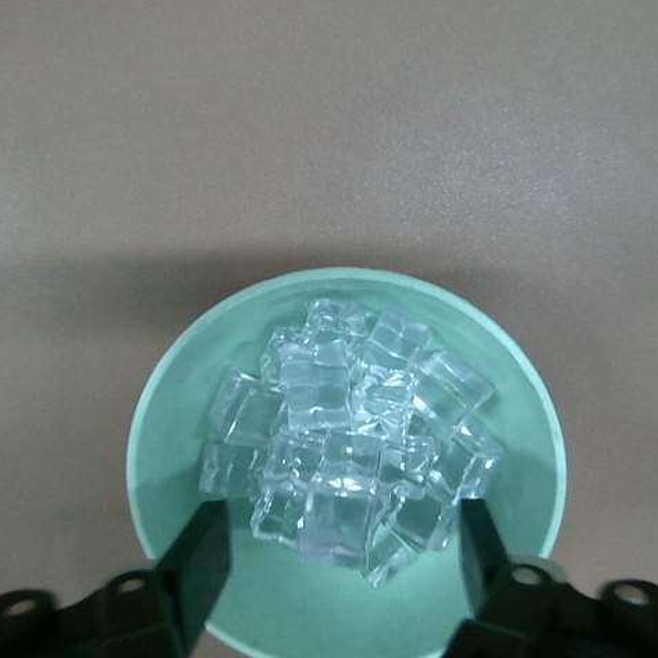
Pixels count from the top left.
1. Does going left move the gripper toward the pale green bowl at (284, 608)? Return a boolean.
true
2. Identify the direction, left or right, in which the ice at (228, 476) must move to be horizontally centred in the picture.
right
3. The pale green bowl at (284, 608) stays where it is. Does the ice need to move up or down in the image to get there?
down
